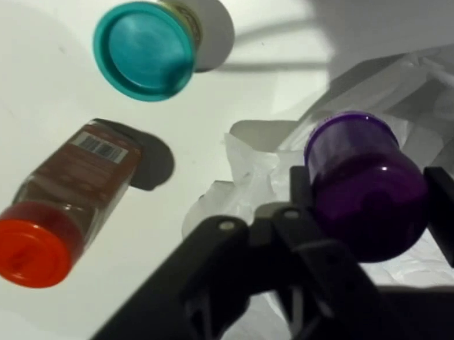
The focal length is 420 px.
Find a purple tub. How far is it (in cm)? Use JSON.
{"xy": [364, 195], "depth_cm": 15.1}
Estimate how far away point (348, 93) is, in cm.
22.9
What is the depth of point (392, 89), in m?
0.219
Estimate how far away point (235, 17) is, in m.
0.257
